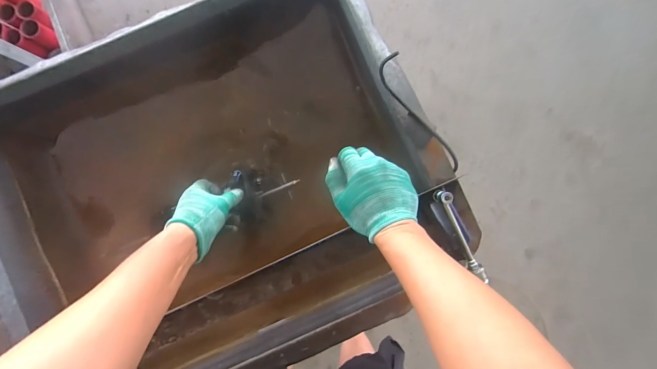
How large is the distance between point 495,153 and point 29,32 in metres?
1.964

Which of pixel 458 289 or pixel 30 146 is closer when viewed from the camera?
pixel 458 289

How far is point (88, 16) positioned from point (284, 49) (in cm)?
114.1

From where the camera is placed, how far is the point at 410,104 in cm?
46.2

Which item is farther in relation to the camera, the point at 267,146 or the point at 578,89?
the point at 578,89

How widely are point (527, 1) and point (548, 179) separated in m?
0.756

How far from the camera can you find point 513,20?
1.190m

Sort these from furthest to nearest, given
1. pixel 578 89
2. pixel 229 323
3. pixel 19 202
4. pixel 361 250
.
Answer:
pixel 578 89 > pixel 229 323 > pixel 19 202 > pixel 361 250

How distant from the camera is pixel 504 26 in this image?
1196 mm

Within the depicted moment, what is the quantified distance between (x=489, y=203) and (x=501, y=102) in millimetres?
425

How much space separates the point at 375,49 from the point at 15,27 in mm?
1525

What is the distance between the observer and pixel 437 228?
1.416 ft

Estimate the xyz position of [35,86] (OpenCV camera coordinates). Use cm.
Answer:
(-49.5, -16.5, 48.4)

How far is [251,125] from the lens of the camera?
2.066ft

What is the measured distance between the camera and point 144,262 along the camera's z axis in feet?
1.014

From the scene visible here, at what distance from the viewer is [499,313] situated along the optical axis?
242 millimetres

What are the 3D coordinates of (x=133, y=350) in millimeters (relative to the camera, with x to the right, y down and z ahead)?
(-189, 161, 278)

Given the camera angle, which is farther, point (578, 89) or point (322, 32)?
point (578, 89)

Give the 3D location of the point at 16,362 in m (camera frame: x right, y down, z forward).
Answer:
(-0.238, 0.136, 0.219)

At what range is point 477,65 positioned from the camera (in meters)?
1.201

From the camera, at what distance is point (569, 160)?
4.074ft

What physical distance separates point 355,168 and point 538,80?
1.263 m

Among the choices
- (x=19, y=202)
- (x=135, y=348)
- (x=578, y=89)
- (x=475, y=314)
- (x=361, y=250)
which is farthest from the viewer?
(x=578, y=89)
